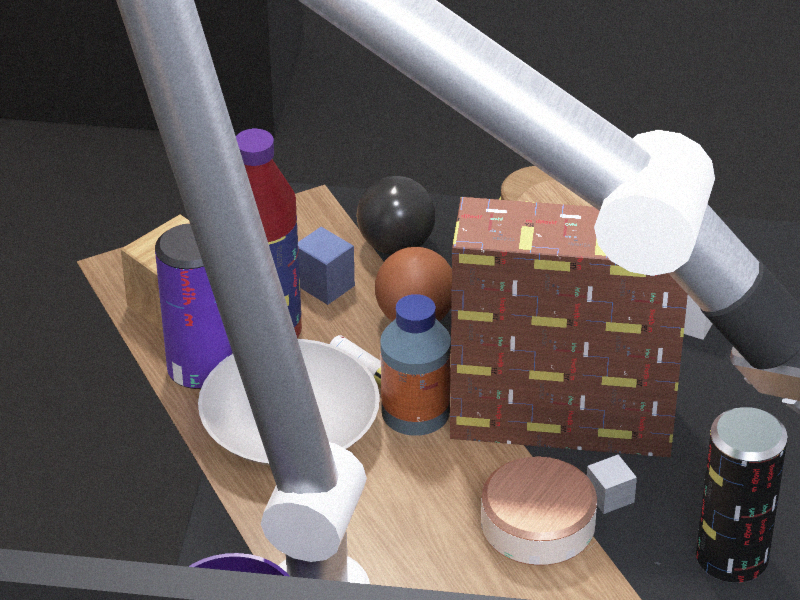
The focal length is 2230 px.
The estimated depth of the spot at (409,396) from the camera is 171cm.
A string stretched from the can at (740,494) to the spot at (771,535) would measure 7cm.
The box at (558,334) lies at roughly 165cm from the camera.
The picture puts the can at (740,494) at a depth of 156cm.
